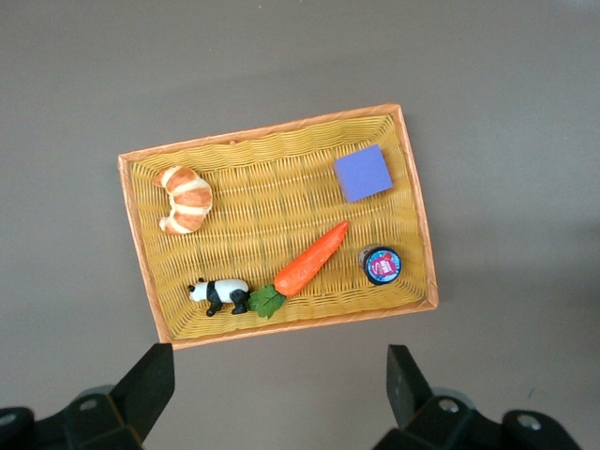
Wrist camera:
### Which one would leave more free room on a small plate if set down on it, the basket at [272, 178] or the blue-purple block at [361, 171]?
the blue-purple block

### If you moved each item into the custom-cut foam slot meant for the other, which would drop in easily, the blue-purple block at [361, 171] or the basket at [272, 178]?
the blue-purple block

